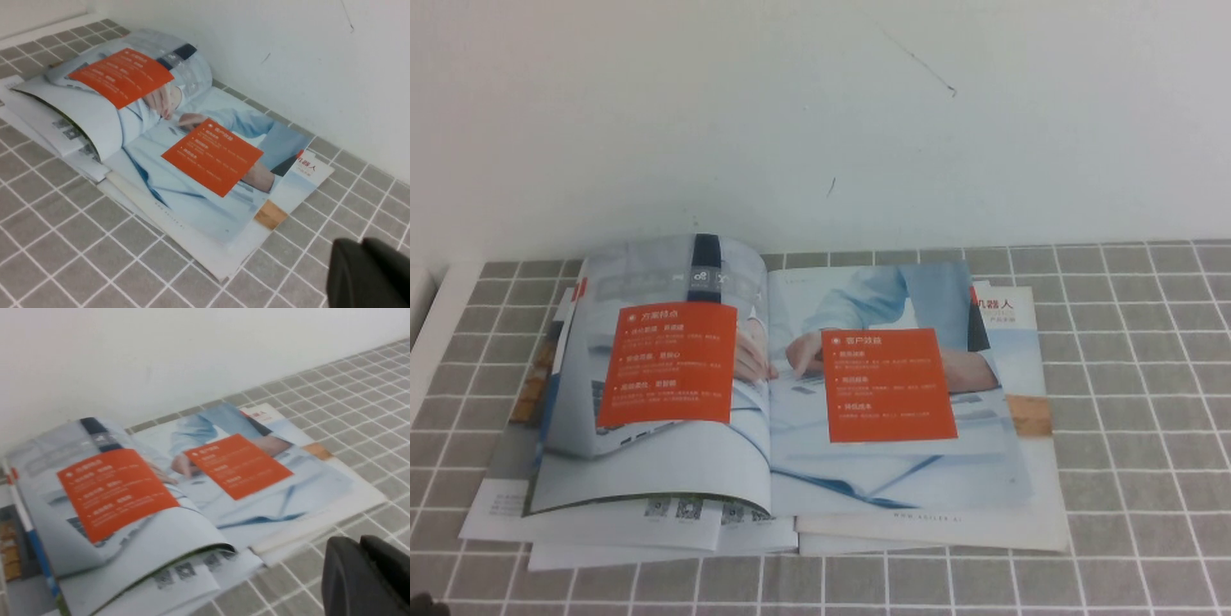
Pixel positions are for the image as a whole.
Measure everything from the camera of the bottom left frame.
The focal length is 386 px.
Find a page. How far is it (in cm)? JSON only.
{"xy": [116, 494], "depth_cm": 44.6}
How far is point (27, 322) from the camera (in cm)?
48.2
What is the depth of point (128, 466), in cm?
48.1
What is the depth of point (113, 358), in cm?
56.9
